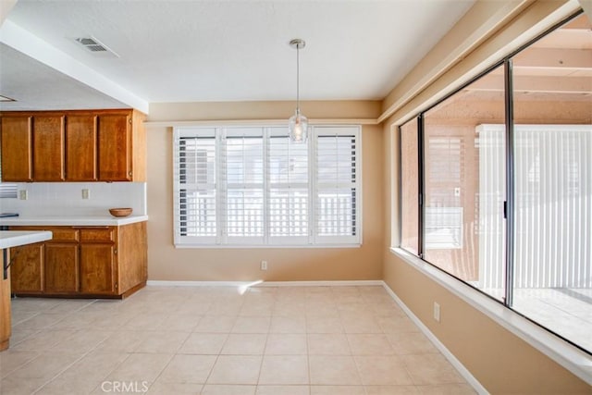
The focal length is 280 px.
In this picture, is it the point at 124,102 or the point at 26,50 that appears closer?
the point at 26,50

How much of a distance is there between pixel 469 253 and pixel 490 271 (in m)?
0.31

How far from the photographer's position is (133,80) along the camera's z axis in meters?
3.03

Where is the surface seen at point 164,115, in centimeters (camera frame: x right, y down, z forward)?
(-183, -114, 384)

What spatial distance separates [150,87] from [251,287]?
279 centimetres

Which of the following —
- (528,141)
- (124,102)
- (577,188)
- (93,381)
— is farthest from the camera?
(124,102)

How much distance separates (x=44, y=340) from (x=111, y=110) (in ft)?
8.57

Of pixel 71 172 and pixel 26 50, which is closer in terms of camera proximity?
pixel 26 50

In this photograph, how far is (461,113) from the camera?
7.68 feet

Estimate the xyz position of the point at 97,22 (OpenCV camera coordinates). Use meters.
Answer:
(-1.42, -1.25, 1.98)

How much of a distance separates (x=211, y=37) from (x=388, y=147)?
7.96 feet

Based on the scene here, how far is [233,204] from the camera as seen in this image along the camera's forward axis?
382 centimetres

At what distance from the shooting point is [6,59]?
215 centimetres

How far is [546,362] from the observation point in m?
1.32

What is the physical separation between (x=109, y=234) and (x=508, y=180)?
390cm

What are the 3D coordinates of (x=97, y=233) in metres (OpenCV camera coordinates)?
(-2.36, 0.43, 3.29)

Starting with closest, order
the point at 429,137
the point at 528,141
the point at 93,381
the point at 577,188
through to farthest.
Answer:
1. the point at 577,188
2. the point at 528,141
3. the point at 93,381
4. the point at 429,137

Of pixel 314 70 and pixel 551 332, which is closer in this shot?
pixel 551 332

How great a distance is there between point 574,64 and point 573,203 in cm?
69

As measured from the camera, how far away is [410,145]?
10.7 ft

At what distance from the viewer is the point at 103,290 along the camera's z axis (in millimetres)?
3303

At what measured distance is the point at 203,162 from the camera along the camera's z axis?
12.5 ft

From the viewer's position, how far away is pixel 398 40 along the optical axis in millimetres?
2252
